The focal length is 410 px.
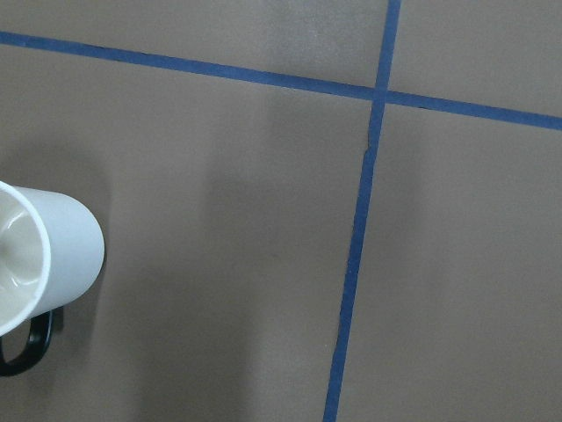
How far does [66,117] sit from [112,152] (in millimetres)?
46

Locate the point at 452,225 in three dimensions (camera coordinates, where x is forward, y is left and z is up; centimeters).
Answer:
(31.9, -13.4, -1.2)

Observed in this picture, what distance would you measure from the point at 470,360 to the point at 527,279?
7.8cm

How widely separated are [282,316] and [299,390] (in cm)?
5.9

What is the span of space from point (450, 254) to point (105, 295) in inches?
10.66

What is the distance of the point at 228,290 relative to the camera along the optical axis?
317 millimetres

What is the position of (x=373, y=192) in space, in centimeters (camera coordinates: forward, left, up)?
(31.9, -7.2, 1.4)

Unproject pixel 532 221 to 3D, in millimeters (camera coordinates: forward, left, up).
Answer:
(319, -197, -10)

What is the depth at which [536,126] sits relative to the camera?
0.321 m

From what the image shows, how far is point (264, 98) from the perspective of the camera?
321mm

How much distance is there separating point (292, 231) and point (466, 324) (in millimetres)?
154

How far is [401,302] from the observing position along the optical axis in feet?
1.041

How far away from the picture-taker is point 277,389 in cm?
31.5

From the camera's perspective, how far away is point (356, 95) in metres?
0.321

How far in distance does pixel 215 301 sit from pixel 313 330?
0.259 ft

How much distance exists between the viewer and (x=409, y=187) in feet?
1.049

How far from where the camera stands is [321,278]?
0.318 meters

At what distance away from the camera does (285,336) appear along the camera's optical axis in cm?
31.6
